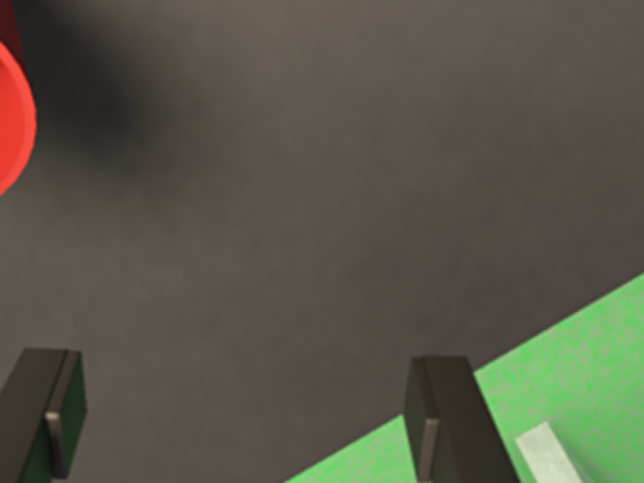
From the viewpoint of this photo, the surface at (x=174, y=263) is 45.7 cm away.
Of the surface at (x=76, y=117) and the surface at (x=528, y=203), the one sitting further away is the surface at (x=528, y=203).
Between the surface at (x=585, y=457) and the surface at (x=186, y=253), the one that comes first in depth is the surface at (x=186, y=253).
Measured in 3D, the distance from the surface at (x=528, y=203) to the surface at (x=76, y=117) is 26.3 cm.
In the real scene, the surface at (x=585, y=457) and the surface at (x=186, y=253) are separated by 216.0 cm, point to point.
